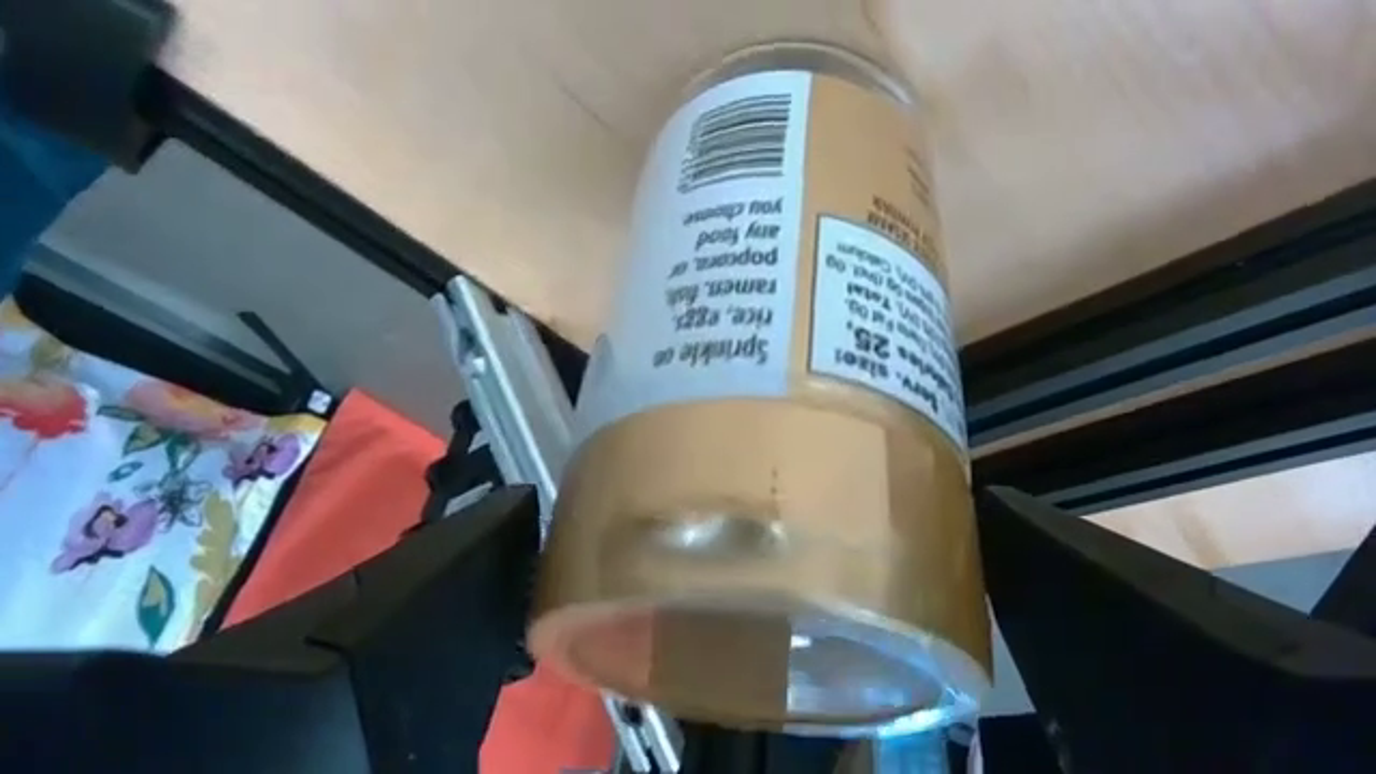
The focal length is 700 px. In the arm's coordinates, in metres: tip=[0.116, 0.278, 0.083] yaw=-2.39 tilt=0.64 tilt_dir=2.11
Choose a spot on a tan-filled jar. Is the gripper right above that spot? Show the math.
Tan-filled jar: pixel (764, 366)
Spot straight below the gripper: (759, 509)
Error right in the image ≈ -0.002 m
Error up in the image ≈ 0.036 m
Image right, in the arm's axes = (cos(yaw), sin(yaw)) = (cos(-2.39), sin(-2.39)) = (-0.731, -0.683)
Image up, in the arm's axes = (-sin(yaw), cos(yaw)) = (0.683, -0.731)
Move = error right × image right + error up × image up = -0.002 × (-0.731, -0.683) + 0.036 × (0.683, -0.731) = (0.026, -0.025) m
Target = tip + move = (0.116, 0.278) + (0.026, -0.025) = (0.142, 0.253) m
Length of the move = √(0.026² + (-0.025)²) = 0.036 m
Lined up (within 0.02 m)? 0.036 ≥ 0.02, so no
